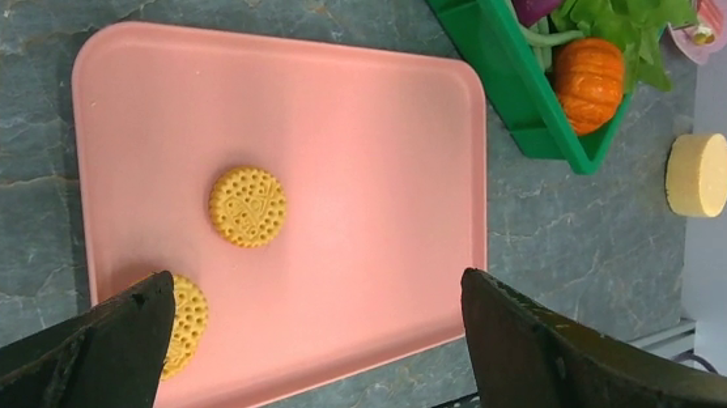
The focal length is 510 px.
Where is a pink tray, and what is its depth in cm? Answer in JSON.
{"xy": [371, 139], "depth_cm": 36.2}
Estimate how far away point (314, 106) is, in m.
0.332
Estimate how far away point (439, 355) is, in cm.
42.4
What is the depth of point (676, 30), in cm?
61.1
